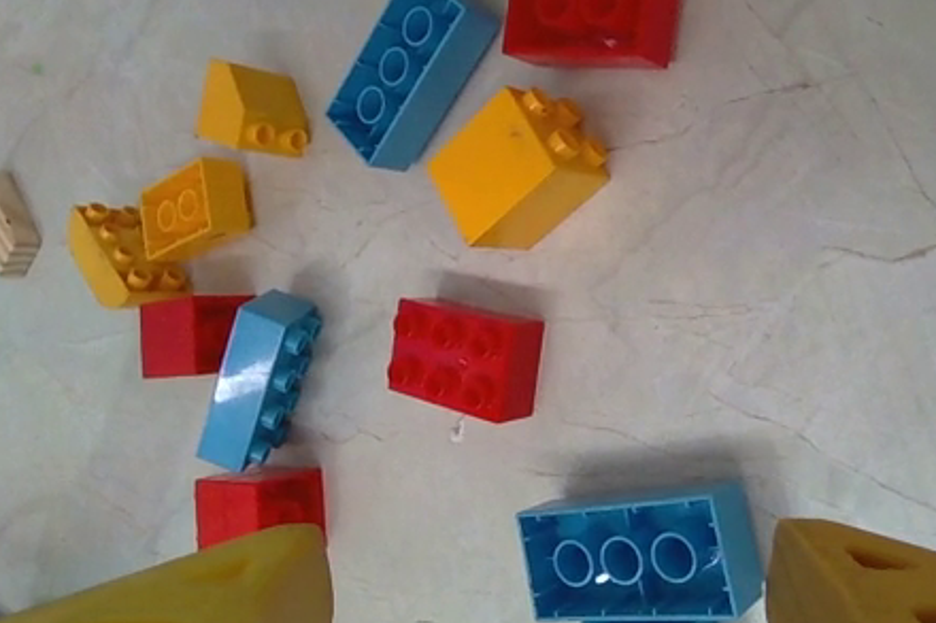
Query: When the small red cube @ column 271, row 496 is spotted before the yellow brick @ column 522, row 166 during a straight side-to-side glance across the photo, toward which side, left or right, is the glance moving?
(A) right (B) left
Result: (A)
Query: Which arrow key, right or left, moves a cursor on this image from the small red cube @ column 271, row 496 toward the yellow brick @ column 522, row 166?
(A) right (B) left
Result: (A)
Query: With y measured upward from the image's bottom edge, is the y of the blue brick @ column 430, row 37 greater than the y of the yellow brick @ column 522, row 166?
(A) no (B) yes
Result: (B)
